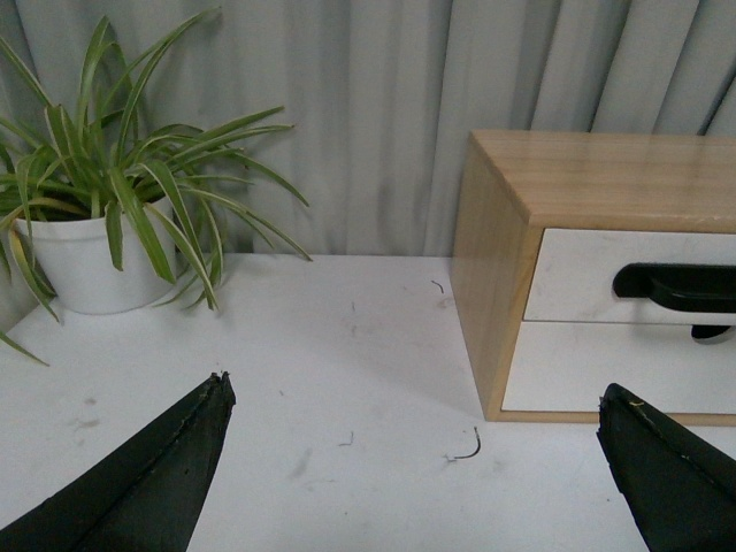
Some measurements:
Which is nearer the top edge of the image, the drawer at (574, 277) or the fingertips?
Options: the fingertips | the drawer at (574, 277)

the drawer at (574, 277)

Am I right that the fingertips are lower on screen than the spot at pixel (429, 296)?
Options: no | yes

yes

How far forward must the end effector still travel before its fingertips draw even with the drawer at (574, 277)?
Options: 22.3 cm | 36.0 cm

22.3 cm

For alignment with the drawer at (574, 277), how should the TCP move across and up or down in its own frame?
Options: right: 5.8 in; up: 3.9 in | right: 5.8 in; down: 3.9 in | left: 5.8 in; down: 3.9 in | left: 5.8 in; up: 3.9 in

right: 5.8 in; down: 3.9 in

